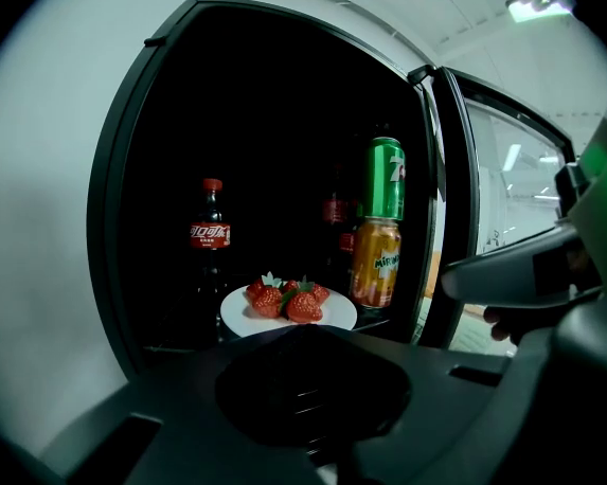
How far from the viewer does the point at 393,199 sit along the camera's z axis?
0.184 m

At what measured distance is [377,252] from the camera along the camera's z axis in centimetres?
19.5

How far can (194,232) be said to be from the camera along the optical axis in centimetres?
18.6

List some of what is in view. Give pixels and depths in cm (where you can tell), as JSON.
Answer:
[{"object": "small black fridge", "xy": [121, 236]}, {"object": "green can", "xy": [388, 177], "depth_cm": 18.1}, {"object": "cola bottle", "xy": [209, 236]}, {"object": "orange can", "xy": [374, 263], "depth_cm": 19.8}]

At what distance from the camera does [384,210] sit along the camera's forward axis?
188 millimetres

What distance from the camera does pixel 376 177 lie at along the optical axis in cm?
18.6

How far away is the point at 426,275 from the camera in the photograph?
0.211 m
